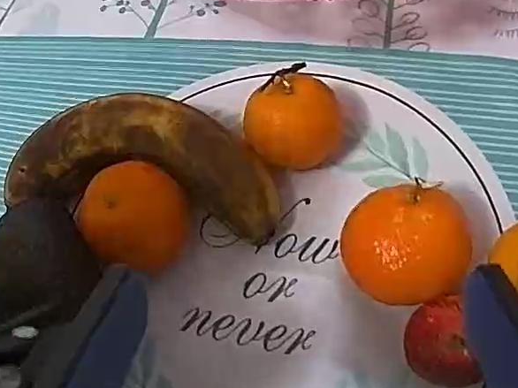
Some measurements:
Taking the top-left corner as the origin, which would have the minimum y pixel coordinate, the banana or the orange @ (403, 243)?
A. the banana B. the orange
A. the banana
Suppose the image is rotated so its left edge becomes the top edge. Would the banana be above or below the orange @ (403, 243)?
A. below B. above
B. above
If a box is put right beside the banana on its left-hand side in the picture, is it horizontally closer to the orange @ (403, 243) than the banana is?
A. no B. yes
A. no
